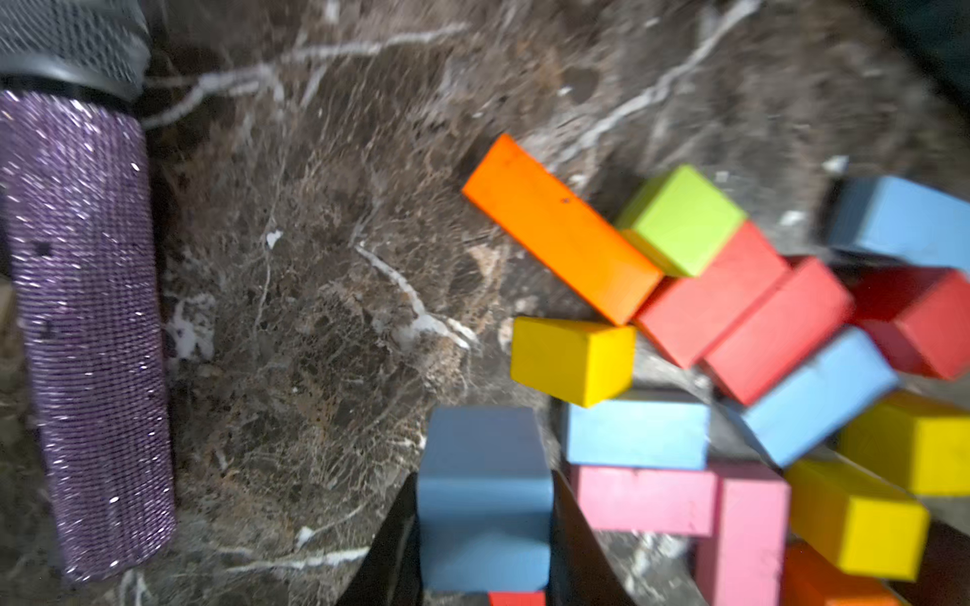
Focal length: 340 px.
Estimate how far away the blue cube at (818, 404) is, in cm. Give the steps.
Physical size ~ 3.1 cm
Edge pixels: (794, 371), (837, 430)
Size in the image = sqrt((837 - 794)**2 + (430 - 371)**2) = 73 px
Distance = focal length * physical size / size in the image = 340 * 3.1 / 73 = 14.4 cm
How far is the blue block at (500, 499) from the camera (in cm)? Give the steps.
Physical size ~ 2.9 cm
Edge pixels: (417, 499), (552, 499)
Size in the image = 552 - 417 = 135 px
Distance = focal length * physical size / size in the image = 340 * 2.9 / 135 = 7.3 cm
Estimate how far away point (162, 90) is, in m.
0.157
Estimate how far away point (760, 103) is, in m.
0.150
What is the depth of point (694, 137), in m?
0.152
